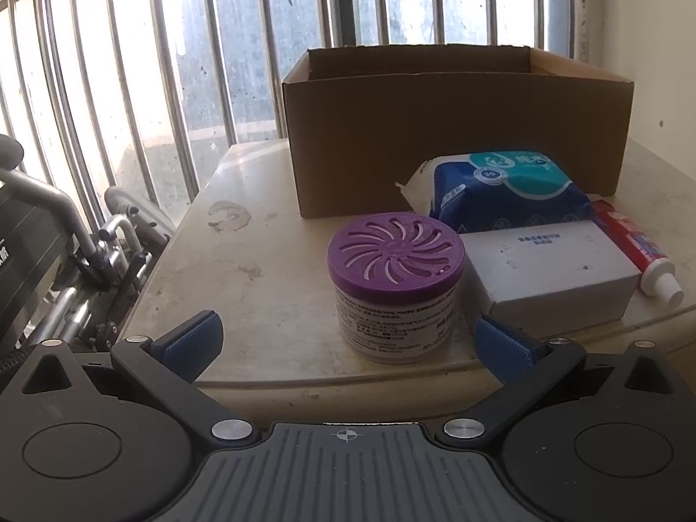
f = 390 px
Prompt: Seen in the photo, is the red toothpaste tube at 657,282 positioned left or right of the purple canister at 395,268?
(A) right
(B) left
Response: A

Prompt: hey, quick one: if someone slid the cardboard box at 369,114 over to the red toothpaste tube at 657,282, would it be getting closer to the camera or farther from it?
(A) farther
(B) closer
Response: B

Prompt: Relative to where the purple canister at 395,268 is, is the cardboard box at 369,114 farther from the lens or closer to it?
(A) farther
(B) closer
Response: A

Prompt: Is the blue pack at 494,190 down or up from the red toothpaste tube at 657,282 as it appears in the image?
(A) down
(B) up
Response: B

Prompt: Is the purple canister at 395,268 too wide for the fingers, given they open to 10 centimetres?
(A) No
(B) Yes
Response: A

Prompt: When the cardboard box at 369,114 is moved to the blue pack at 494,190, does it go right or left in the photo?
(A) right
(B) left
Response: A

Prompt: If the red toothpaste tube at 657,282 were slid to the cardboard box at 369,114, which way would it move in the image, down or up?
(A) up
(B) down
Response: A

